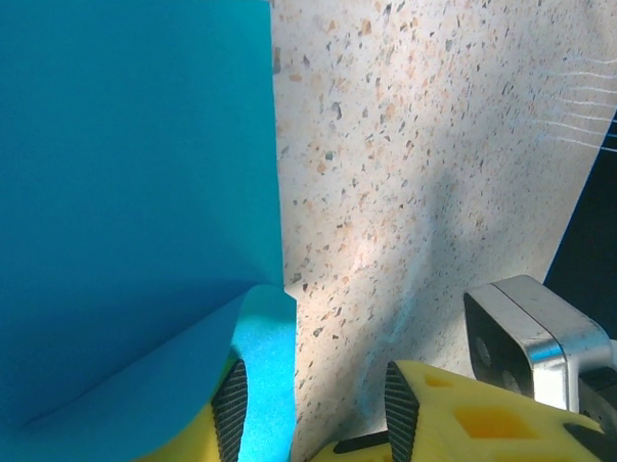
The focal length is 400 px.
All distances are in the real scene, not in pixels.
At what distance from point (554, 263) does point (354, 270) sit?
22.42 inches

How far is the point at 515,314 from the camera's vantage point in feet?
0.389

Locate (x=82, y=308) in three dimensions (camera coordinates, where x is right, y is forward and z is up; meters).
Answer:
(-0.034, 0.060, -0.012)

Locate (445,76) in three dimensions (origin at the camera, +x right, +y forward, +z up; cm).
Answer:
(4.3, 12.5, 4.9)

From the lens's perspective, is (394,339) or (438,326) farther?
(438,326)

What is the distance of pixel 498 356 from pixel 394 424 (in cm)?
5.7

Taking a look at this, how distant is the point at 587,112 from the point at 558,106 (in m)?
0.113

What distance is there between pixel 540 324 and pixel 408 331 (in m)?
0.077

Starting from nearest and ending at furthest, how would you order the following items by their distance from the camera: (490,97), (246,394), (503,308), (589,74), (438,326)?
(246,394) → (503,308) → (490,97) → (438,326) → (589,74)

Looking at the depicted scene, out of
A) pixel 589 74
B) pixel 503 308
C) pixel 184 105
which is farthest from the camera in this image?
pixel 589 74

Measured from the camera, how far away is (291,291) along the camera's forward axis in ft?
0.338

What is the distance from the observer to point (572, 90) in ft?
0.852

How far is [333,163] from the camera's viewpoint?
0.321ft

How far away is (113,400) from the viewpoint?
2.49 inches

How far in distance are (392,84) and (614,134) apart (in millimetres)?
574

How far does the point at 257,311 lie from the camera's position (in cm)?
8.8

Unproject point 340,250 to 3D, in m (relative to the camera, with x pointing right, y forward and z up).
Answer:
(0.009, 0.114, -0.006)

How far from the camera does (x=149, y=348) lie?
71 millimetres

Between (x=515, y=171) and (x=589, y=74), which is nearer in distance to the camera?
(x=515, y=171)

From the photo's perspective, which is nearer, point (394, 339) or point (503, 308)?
point (503, 308)

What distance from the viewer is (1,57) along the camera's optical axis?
0.148 ft

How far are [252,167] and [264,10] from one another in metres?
0.027

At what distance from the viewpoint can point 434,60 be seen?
0.381 ft
